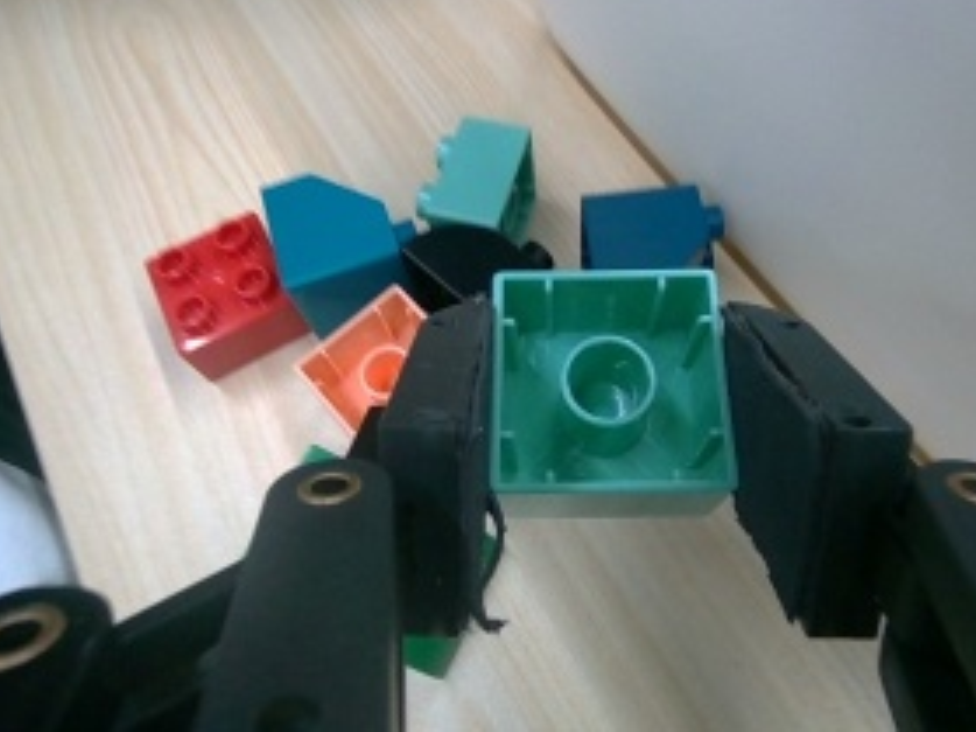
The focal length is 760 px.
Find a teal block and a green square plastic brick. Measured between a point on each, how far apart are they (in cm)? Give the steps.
Teal block: at (484, 194), depth ≈ 18.7 cm
Green square plastic brick: at (610, 439), depth ≈ 9.7 cm
Difference across the image ≈ 5.0 cm
Depth difference = 18.7 - 9.7 = 9.0 cm
Straight-line distance = √(difference across the image² + depth difference²) = √(5.0² + 9.0²) = 10.3 cm
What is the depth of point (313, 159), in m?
0.235
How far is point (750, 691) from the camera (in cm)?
16.2
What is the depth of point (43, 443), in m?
0.196
